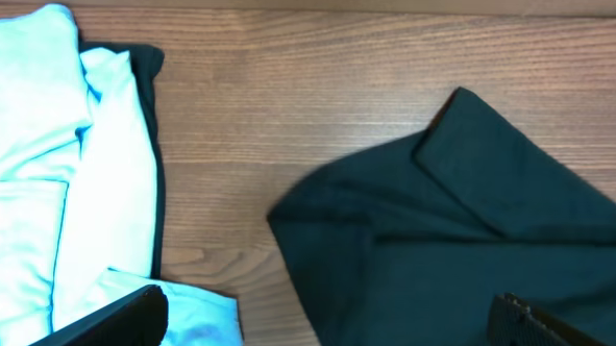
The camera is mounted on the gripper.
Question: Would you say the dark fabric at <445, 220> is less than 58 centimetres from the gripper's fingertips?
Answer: Yes.

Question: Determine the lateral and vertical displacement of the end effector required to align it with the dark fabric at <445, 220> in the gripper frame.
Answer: 11.6 centimetres to the right, 10.9 centimetres down.

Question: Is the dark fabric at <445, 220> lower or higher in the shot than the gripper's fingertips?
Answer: Higher.

